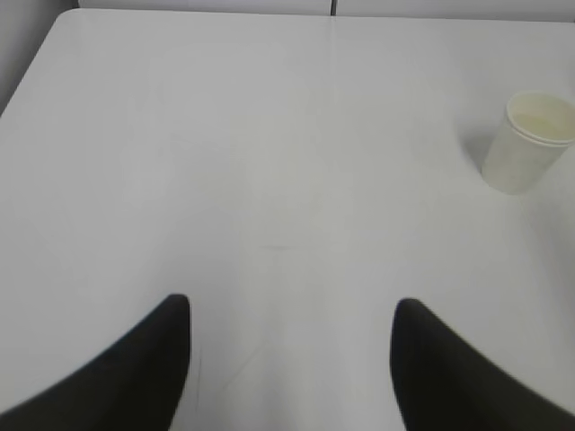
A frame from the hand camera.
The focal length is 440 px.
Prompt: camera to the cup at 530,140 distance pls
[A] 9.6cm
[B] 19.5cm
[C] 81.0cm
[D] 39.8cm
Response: [D]

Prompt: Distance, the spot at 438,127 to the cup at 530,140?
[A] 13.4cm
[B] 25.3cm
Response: [A]

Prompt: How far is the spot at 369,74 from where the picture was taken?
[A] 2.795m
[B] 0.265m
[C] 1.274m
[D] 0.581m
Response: [D]

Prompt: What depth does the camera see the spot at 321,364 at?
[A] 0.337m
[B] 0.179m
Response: [A]

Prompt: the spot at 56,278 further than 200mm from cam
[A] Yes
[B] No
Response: [A]

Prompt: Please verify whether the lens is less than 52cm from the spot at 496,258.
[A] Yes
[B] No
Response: [A]

